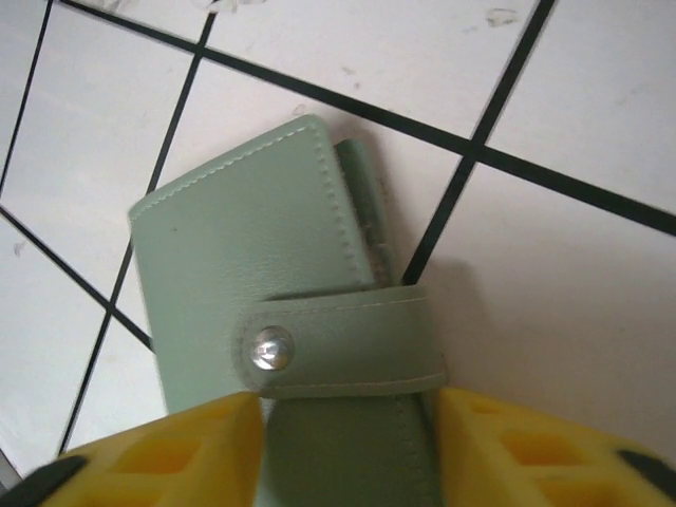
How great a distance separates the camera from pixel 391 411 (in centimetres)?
8.6

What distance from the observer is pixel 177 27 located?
0.476ft

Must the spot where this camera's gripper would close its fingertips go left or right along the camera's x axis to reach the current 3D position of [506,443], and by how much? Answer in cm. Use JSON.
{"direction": "right", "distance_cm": 2.6}

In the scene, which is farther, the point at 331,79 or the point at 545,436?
the point at 331,79

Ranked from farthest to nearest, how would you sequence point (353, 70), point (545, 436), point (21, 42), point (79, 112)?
point (21, 42)
point (79, 112)
point (353, 70)
point (545, 436)

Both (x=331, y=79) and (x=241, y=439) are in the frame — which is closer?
(x=241, y=439)

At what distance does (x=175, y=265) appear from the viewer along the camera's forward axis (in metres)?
0.116

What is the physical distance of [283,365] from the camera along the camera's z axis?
91mm

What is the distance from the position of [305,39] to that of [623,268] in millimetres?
101

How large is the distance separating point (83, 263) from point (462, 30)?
0.160m

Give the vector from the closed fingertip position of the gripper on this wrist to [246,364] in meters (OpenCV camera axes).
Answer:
(-0.023, -0.010, 0.002)

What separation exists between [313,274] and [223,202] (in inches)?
1.27

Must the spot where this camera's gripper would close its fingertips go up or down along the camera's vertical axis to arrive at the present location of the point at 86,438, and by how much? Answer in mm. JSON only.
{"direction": "down", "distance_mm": 38}

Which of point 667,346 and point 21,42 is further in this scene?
point 21,42

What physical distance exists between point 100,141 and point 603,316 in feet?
0.585

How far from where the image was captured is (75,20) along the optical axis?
0.174 meters

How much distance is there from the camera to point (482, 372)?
9.6cm

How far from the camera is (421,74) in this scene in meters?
0.104

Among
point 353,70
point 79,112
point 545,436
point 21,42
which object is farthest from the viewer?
point 21,42

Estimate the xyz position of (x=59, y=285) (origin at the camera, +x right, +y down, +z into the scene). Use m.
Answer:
(-0.118, 0.012, 0.176)

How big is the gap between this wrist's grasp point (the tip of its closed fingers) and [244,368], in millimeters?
25

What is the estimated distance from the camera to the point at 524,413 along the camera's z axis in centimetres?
7.5

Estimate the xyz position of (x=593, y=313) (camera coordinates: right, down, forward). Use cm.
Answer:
(5.3, 1.1, 8.6)

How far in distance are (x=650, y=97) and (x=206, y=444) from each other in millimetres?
105

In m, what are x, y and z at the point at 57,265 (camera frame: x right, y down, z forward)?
(-0.120, 0.003, 0.177)

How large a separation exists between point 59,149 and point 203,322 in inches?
4.94

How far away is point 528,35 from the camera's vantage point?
0.092 metres
